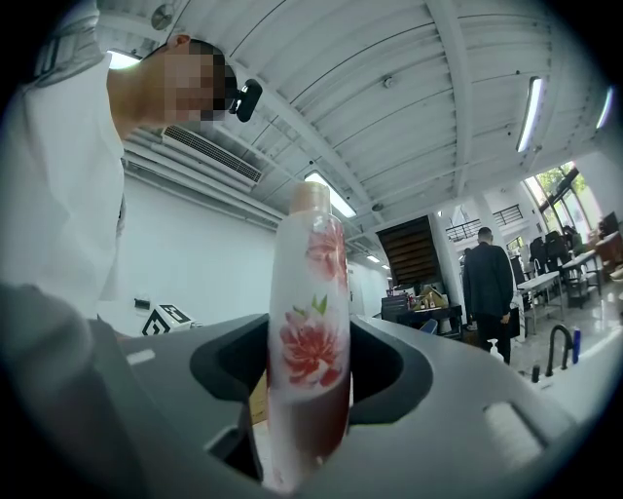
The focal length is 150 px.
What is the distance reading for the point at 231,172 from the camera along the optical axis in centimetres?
154.0

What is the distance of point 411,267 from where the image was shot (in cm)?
388.5

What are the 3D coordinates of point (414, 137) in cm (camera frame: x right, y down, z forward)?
(129.0, -135.4, 138.0)

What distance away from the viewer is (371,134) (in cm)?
140.8

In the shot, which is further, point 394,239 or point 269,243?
point 394,239

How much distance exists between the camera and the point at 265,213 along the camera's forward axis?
2277 mm

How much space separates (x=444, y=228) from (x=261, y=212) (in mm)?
3492

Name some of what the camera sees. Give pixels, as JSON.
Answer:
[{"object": "bottle", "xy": [309, 330]}]

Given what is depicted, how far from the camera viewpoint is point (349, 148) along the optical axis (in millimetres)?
1613

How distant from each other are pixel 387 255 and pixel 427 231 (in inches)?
49.42

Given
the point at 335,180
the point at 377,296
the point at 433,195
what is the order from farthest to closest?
the point at 377,296 → the point at 433,195 → the point at 335,180

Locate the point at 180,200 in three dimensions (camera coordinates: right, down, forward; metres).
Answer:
(-1.815, -0.627, 1.593)

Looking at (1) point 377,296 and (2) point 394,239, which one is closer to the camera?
(2) point 394,239

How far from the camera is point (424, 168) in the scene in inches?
71.24

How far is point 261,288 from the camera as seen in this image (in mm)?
2258

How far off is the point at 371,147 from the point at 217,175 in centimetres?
194.3

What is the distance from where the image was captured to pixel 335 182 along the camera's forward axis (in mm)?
2172

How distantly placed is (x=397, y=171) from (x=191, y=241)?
10.195 ft
